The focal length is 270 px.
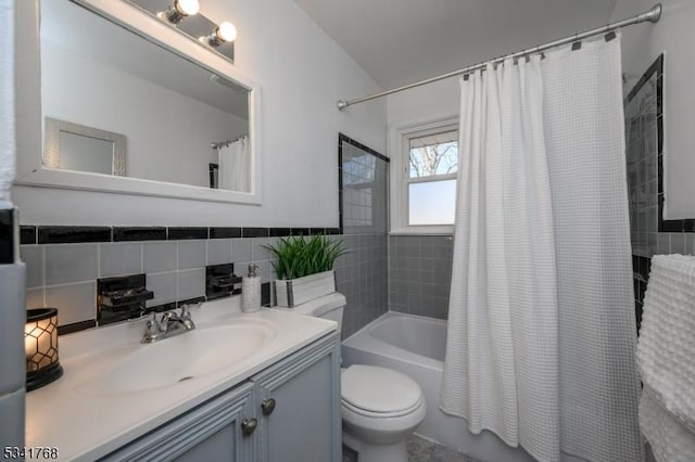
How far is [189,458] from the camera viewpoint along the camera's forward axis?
59cm

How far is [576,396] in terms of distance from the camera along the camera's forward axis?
4.05 ft

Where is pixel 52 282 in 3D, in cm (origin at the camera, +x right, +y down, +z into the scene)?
(-80, 14, 74)

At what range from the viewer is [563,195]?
1.27 meters

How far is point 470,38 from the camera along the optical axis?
1.82 m

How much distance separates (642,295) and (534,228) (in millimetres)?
571

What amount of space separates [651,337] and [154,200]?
4.96 ft

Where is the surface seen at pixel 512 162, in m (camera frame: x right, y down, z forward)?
(0.79, -0.33, 1.32)

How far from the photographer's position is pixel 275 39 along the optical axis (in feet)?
4.68

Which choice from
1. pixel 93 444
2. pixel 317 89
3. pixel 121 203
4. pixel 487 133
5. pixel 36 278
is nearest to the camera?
pixel 93 444

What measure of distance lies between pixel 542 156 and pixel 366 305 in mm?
1490

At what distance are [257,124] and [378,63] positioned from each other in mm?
1311

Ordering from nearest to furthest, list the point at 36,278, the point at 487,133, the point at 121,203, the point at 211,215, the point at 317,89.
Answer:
the point at 36,278 < the point at 121,203 < the point at 211,215 < the point at 487,133 < the point at 317,89

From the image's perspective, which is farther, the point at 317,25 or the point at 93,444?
the point at 317,25

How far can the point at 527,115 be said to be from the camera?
1.32 metres

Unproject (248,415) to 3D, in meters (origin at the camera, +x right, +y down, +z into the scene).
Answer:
(-0.25, 0.48, 0.70)

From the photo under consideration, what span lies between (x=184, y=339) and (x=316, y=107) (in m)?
1.41

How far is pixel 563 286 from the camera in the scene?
4.16ft

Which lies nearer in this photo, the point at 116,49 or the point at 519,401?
the point at 116,49

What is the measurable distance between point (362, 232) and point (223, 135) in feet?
4.00

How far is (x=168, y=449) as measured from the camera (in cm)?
55

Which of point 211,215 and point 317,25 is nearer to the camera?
point 211,215

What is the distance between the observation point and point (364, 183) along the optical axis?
2182 mm
